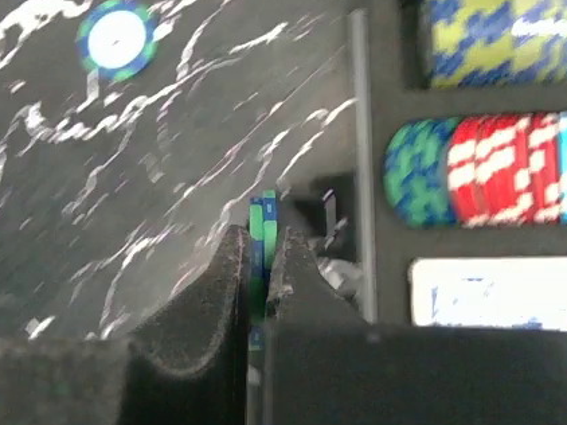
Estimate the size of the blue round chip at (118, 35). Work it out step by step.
Actual size ≈ 4.1 cm
Opposite edges: (100, 72), (135, 4)
Size in the image = √((135 − 100)² + (72 − 4)²) = 76 px
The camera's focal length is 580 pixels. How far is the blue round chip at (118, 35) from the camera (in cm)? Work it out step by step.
Distance from the camera = focal length × actual size ÷ size in the image = 580 × 4.1 ÷ 76 = 31.3 cm
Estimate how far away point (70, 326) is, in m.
0.307
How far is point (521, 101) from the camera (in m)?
0.224
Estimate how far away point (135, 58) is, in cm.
30.7
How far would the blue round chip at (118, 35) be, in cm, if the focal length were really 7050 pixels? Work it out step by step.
Distance from the camera = focal length × actual size ÷ size in the image = 7050 × 4.1 ÷ 76 = 380.3 cm
